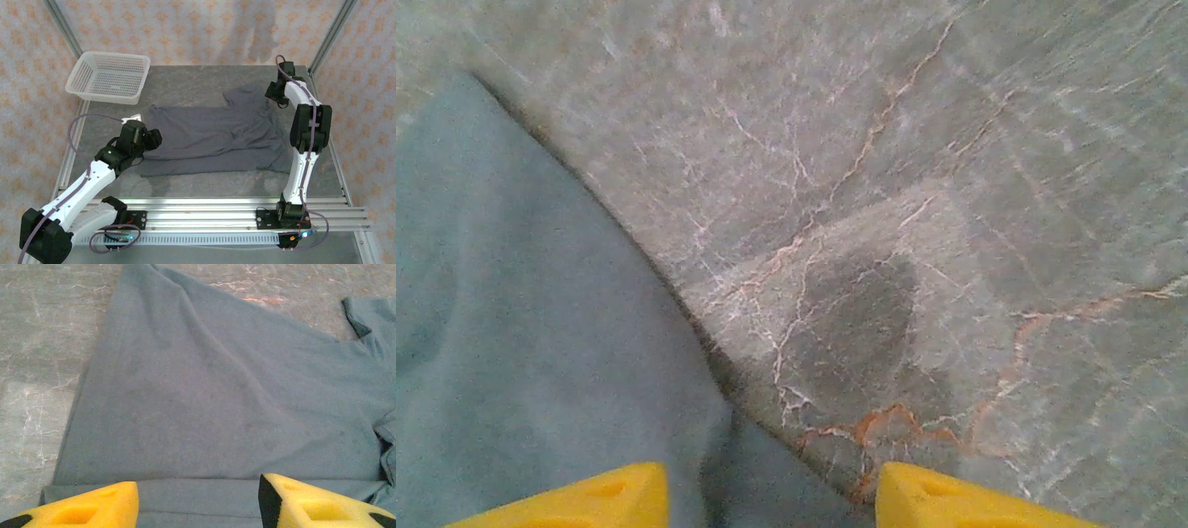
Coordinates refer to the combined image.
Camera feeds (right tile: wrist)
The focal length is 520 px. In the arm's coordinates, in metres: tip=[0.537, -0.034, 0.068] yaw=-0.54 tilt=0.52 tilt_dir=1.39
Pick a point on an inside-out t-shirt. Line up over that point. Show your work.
Inside-out t-shirt: at (490, 363)
Going straight down, the gripper lands at: (806, 429)
Offset right in the picture ≈ -0.094 m
Offset up in the picture ≈ 0.016 m
Picture right, in the arm's axes = (cos(yaw), sin(yaw)) = (cos(-0.54), sin(-0.54)) = (0.858, -0.514)
Picture up, in the arm's axes = (-sin(yaw), cos(yaw)) = (0.514, 0.858)
Move = offset right × picture right + offset up × picture up = -0.094 × (0.858, -0.514) + 0.016 × (0.514, 0.858) = (-0.072, 0.062) m
New position = tip + move = (0.537, -0.034) + (-0.072, 0.062) = (0.465, 0.028) m
Distance to move = √((-0.072)² + 0.062²) = 0.095 m
Already lined up (within 0.02 m)? 0.095 ≥ 0.02, so no
